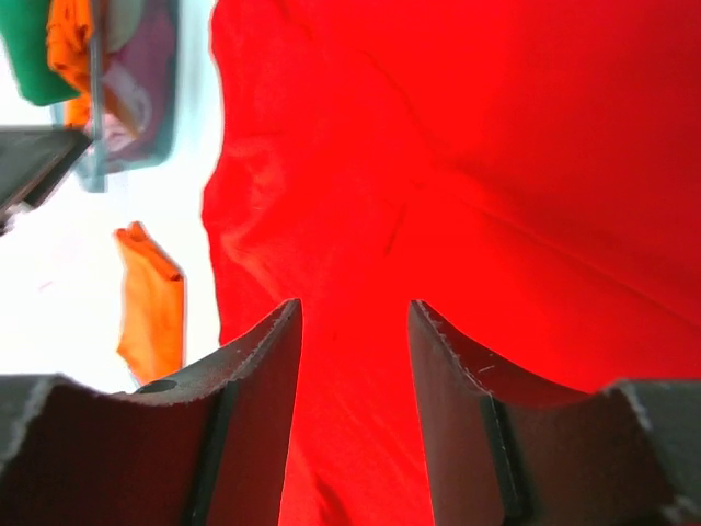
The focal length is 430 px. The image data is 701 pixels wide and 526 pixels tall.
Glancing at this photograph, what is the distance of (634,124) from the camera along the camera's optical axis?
15.6cm

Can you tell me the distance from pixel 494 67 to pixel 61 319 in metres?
0.775

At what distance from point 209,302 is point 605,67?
15.51 inches

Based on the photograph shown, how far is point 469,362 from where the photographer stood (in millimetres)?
90

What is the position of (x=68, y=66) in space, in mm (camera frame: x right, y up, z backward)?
(-239, 176, -380)

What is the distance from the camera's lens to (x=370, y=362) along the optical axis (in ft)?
0.907

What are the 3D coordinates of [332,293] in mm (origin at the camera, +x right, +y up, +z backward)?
(-4, -20, -286)

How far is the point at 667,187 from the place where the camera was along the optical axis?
0.493ft

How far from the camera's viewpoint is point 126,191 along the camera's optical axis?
58.1 cm

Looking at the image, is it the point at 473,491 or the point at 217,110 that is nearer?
the point at 473,491

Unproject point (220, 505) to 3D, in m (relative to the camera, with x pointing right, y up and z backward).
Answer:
(-0.020, -0.041, -0.072)

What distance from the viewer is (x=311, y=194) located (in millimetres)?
292

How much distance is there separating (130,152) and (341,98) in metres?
0.294

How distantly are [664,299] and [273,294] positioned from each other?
0.245 m

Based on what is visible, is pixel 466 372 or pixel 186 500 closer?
pixel 186 500

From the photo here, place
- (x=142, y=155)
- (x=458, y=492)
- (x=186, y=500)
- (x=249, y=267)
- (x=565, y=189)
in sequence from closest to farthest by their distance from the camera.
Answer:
(x=186, y=500) < (x=458, y=492) < (x=565, y=189) < (x=249, y=267) < (x=142, y=155)

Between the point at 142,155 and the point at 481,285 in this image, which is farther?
the point at 142,155

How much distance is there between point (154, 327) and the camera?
51.6 centimetres

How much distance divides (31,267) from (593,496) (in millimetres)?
797

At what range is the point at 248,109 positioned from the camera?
0.335 m

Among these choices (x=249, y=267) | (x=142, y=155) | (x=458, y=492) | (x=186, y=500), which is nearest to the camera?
(x=186, y=500)

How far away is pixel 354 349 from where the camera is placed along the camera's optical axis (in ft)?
0.934

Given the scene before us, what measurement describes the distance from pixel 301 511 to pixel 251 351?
1.017ft
